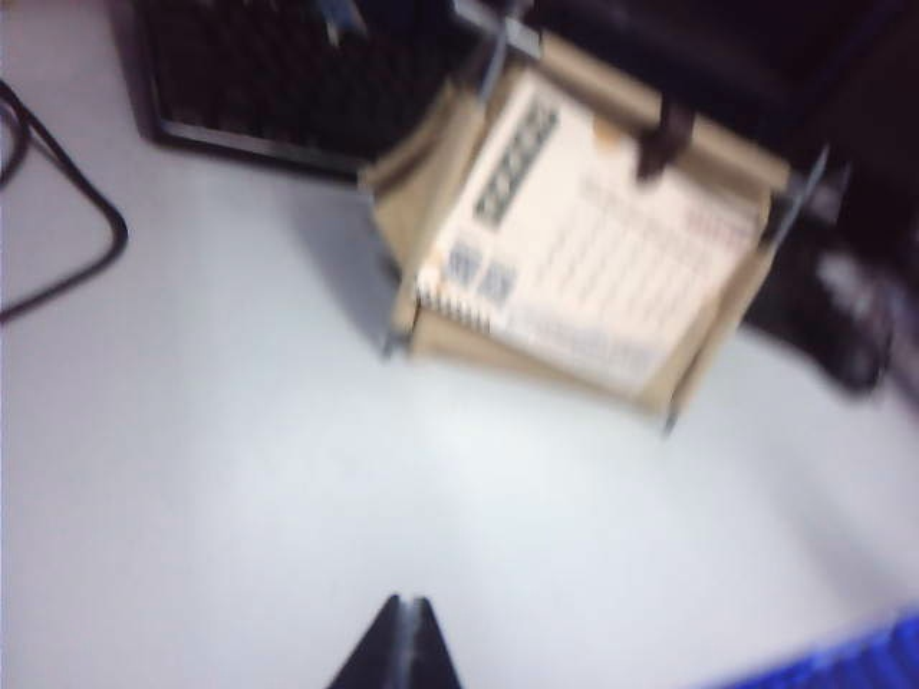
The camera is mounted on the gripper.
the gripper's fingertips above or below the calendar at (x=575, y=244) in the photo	below
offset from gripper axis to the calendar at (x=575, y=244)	right: 58 mm, down: 33 mm
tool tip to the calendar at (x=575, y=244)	252 mm
